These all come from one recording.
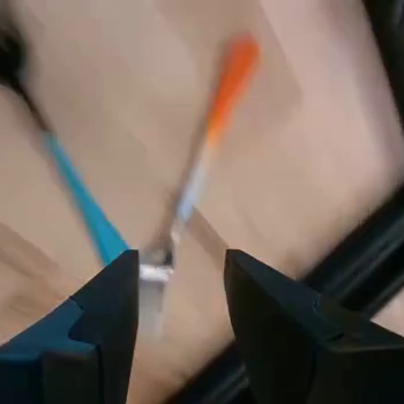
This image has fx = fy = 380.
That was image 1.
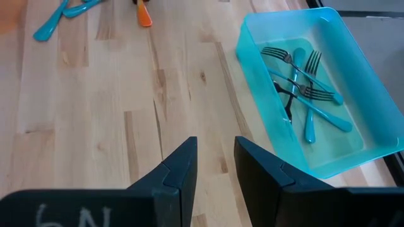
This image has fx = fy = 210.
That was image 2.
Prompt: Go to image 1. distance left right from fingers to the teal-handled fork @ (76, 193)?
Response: The left-right offset of the teal-handled fork @ (76, 193) with respect to the end effector is 4.9 cm to the left.

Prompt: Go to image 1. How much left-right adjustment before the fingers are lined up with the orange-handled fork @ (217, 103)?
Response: To be in line with the orange-handled fork @ (217, 103), the fingertips should slide 2.1 cm to the right.

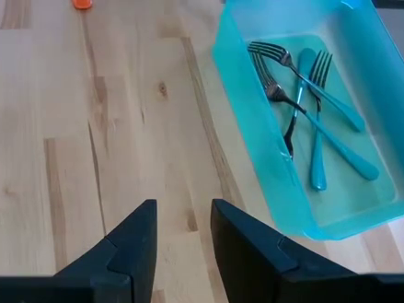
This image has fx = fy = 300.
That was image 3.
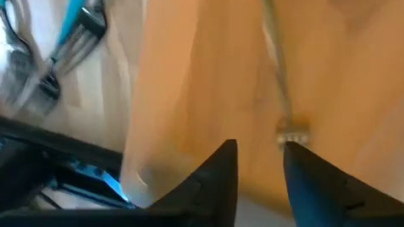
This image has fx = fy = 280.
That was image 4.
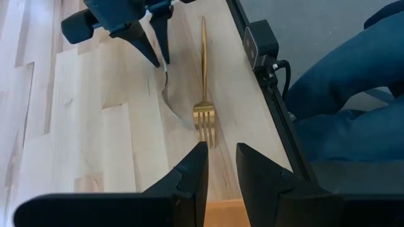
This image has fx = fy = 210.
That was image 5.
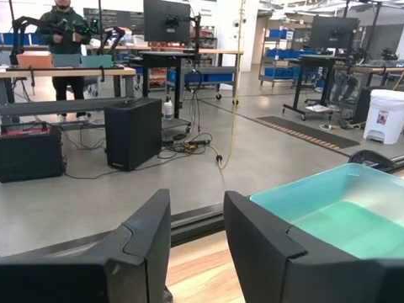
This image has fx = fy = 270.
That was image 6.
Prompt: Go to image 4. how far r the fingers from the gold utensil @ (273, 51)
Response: Measured at the fingertips, my distance to the gold utensil @ (273, 51) is 11.4 cm.

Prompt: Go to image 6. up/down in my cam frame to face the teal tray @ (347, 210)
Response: Judging by the wrist camera, the tool tip reaches alignment with the teal tray @ (347, 210) by moving down.

